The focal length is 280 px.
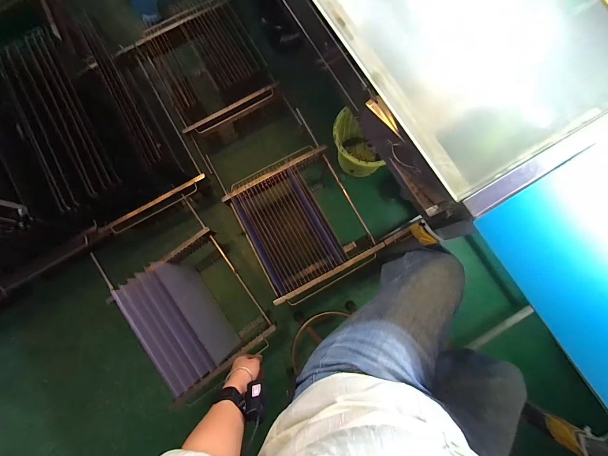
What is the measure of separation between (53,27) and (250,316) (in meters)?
1.384

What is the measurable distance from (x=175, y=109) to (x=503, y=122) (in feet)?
3.517

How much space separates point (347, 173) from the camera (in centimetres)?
122.5

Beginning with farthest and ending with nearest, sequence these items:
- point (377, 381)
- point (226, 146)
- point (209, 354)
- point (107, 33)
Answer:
point (107, 33) > point (226, 146) > point (209, 354) > point (377, 381)

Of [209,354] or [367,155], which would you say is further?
[367,155]

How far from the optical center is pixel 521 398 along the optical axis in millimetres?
627

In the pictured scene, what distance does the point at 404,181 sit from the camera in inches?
23.28

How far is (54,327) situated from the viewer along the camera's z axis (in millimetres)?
1210

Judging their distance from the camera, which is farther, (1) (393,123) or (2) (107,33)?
(2) (107,33)

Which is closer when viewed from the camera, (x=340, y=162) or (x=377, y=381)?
(x=377, y=381)

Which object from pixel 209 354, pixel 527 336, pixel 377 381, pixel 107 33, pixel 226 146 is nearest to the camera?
pixel 377 381

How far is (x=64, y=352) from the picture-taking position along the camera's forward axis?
123.4 cm

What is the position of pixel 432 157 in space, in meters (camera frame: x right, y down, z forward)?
(0.212, -0.117, 0.464)

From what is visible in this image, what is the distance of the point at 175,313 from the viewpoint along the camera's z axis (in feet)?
2.741

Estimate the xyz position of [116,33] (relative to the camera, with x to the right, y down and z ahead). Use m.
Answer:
(-0.996, -1.033, 1.480)

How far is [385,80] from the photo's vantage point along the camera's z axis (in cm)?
48.3

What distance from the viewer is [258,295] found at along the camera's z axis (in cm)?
114.3

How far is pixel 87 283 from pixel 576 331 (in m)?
1.960

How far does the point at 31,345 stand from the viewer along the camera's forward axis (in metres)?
1.175

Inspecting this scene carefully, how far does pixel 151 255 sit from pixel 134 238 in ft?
0.302

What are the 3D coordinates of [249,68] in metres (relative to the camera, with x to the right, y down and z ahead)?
(-0.197, -0.573, 1.006)

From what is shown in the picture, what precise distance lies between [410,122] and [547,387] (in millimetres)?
1096

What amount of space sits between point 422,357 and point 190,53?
3.943 feet
